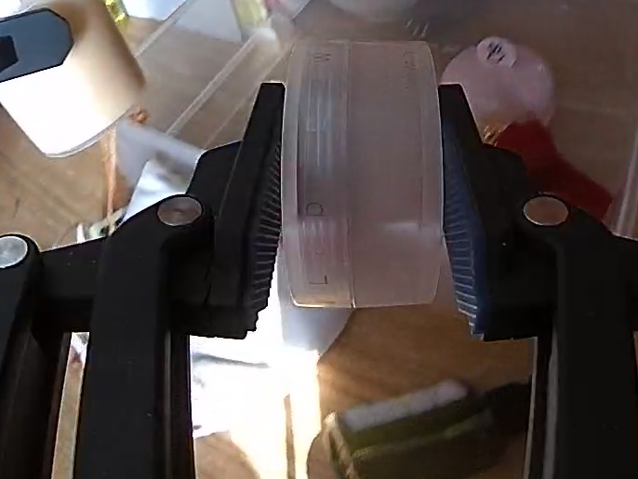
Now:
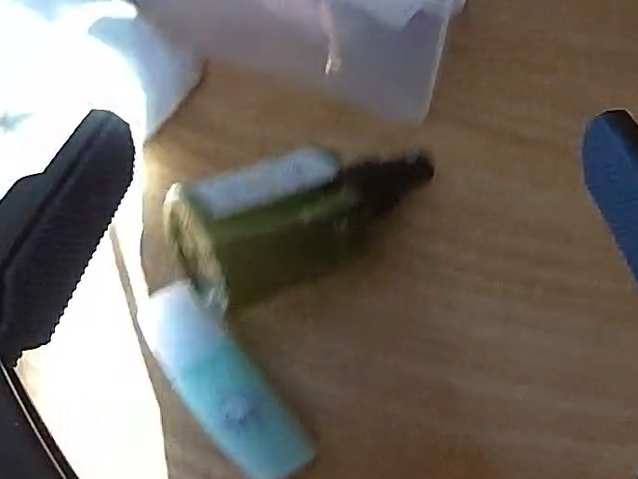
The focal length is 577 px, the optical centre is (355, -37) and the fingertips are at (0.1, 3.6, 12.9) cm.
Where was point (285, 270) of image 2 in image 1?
[432, 475]
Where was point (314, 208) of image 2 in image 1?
[459, 426]
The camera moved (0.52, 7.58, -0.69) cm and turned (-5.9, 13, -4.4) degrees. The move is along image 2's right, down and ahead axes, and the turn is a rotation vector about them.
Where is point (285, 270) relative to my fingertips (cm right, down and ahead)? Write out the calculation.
In image 1: (432, 475)
Lens distortion: too large to triangulate
Estimated depth: about 14.7 cm
Right of the camera: about -2.0 cm
Down from the camera: about 8.7 cm
Offset = (right, down, depth) - fingertips = (-2.0, 8.7, 14.7) - (0.1, 3.6, 12.9) = (-2.1, 5.1, 1.8) cm
Between the fingers? no
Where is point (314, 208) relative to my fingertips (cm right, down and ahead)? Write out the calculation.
In image 1: (459, 426)
Lens distortion: too large to triangulate
Estimated depth: about 15.7 cm
Right of the camera: about -1.2 cm
Down from the camera: about 7.1 cm
Offset = (right, down, depth) - fingertips = (-1.2, 7.1, 15.7) - (0.1, 3.6, 12.9) = (-1.3, 3.5, 2.8) cm
Between the fingers? no
